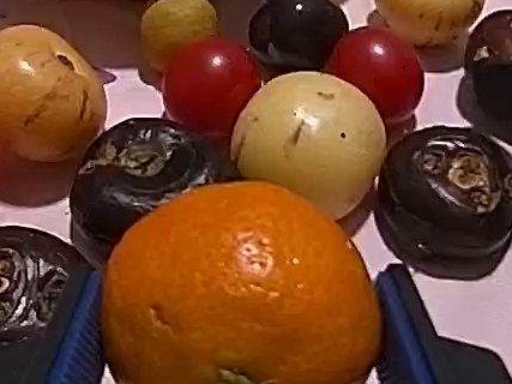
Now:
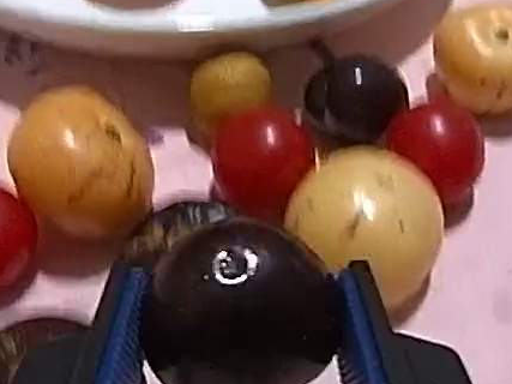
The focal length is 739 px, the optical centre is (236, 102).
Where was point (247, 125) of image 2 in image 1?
[195, 56]
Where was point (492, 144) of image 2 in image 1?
[431, 71]
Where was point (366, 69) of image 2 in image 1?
[307, 1]
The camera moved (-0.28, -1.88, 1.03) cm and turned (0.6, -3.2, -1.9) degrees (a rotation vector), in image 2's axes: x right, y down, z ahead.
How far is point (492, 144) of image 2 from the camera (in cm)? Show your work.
In image 1: (431, 71)
Lens distortion: too large to triangulate
Estimated depth ≈ 24.0 cm
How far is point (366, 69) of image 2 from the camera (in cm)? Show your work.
In image 1: (307, 1)
Lens distortion: small
Corrected for the turn = (307, 1) rotated by (-0.6, 3.2, 1.9) degrees = (352, 11)
Parallax in y = 11 - 69 = -58 px
Pixels from centre = 11 - 102 = -91 px
Depth = (focal length · move down - pixels from centre · move ahead) / parallax = (739 · (-1.88) - (-91) · 1.03) / (-58) = (-1389.32 - (-93.73)) / (-58) = -1295.59 / (-58) = 22.3 cm
